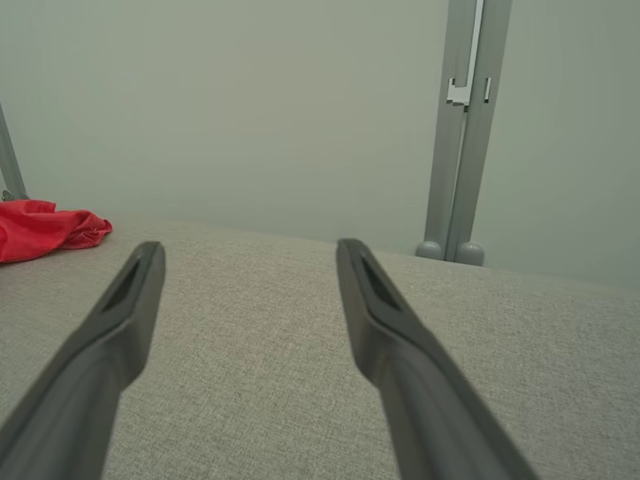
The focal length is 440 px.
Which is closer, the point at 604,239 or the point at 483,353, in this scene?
the point at 483,353

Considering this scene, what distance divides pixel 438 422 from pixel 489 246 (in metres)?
0.687

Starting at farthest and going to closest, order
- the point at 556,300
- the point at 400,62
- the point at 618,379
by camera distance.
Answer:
the point at 400,62 → the point at 556,300 → the point at 618,379

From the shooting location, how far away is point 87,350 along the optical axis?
2.83 inches

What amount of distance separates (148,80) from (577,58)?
616mm

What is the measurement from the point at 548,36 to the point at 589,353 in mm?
418

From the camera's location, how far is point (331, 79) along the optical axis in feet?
2.100

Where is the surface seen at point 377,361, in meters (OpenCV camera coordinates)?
(0.011, 0.023, 0.089)

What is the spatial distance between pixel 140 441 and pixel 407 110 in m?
0.549

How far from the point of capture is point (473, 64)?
0.603 meters

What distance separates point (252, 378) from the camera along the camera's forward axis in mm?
278

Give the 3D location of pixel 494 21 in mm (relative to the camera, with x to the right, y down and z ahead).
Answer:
(216, -274, 575)

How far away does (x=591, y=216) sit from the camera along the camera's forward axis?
0.658m

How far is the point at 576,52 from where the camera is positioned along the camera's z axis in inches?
22.50

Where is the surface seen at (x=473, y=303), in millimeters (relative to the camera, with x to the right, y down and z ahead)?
(117, 49, 370)

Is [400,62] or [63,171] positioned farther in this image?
[63,171]

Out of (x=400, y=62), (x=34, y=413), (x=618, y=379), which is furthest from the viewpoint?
(x=400, y=62)

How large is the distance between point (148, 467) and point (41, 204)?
0.334 metres

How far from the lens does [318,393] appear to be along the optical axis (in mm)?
271

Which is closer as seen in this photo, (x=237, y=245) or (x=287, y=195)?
(x=237, y=245)

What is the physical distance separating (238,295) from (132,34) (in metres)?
0.555

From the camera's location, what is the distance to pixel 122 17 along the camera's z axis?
65.8 centimetres

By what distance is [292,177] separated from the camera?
0.725m
